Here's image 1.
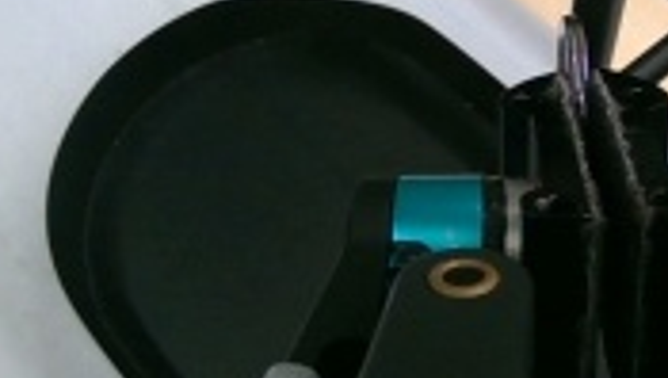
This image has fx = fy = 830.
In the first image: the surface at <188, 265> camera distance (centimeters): 31
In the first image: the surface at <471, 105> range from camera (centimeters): 32
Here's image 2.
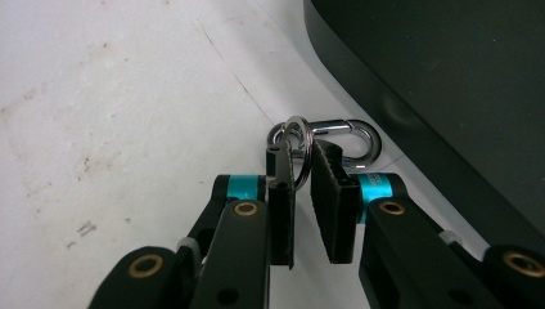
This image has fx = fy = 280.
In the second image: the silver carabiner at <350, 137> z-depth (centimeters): 12
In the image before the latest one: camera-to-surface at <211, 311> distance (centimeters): 30
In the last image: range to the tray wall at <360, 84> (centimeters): 11
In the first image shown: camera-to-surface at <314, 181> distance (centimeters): 32
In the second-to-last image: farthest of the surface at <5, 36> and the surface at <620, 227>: surface at <5, 36>
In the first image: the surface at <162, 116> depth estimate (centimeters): 34
